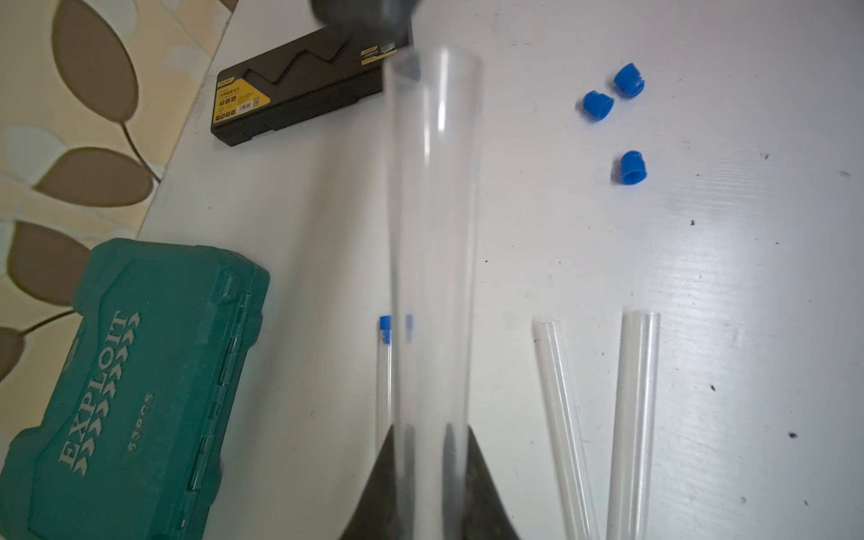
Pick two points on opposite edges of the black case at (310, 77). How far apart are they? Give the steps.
Real size ~ 9.1 cm
Endpoints: (296, 39), (323, 113)
Size in pixels = sqrt((323 - 296)**2 + (113 - 39)**2) = 79 px
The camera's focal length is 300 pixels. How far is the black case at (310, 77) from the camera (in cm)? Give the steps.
Depth = focal length * real size / size in pixels = 300 * 9.1 / 79 = 34.6 cm
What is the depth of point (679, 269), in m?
0.207
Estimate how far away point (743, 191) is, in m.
0.208
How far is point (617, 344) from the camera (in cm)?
20.5
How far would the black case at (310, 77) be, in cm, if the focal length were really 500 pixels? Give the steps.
Depth = focal length * real size / size in pixels = 500 * 9.1 / 79 = 57.6 cm
